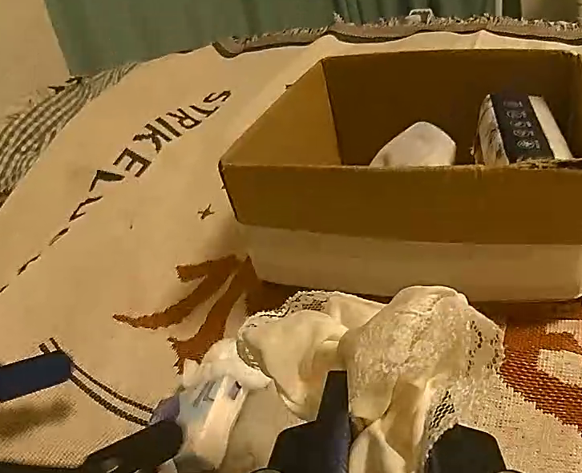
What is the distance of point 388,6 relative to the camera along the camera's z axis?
2.19 meters

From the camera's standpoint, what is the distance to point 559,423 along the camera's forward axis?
209 millimetres

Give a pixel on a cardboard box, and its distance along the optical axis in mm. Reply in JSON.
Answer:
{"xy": [418, 203], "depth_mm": 242}

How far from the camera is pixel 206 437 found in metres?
0.23

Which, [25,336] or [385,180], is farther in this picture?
[25,336]

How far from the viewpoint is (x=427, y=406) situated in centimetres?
9.9

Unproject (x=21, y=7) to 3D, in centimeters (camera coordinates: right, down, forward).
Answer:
(-61.7, -49.7, 88.9)

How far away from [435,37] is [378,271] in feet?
1.59

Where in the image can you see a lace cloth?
[410, 355]

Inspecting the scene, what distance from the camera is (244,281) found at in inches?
14.83

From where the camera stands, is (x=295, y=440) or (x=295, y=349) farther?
(x=295, y=349)

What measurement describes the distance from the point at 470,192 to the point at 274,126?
161 mm

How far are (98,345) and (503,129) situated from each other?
0.32 m

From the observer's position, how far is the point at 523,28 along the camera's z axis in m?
0.61

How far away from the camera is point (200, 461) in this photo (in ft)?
0.74

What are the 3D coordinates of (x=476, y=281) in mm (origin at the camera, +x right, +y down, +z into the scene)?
(102, 25, 259)

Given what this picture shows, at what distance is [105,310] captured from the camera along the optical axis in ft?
1.22

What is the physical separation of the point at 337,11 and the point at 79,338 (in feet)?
7.51

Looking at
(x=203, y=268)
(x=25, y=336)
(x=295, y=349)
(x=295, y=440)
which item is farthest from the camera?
(x=203, y=268)
